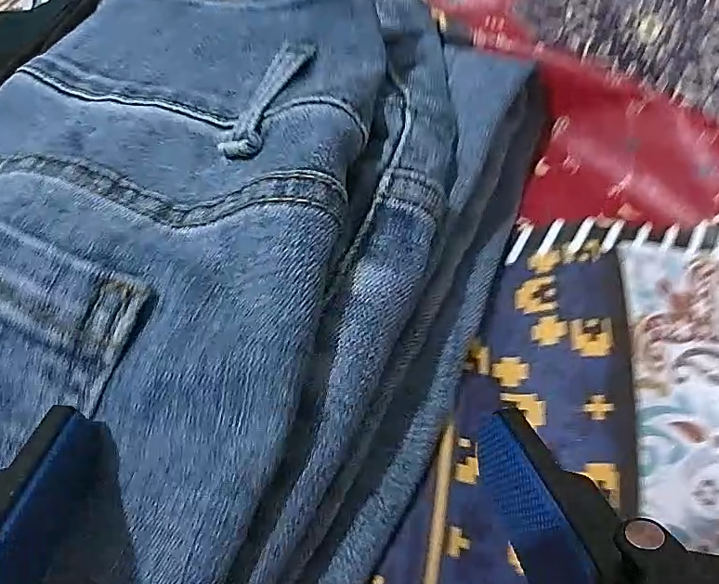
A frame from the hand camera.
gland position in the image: Not found.
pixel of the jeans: (161, 259)
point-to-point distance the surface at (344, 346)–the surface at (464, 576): 6 cm.
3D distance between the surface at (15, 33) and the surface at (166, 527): 58 cm.
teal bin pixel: Not found.
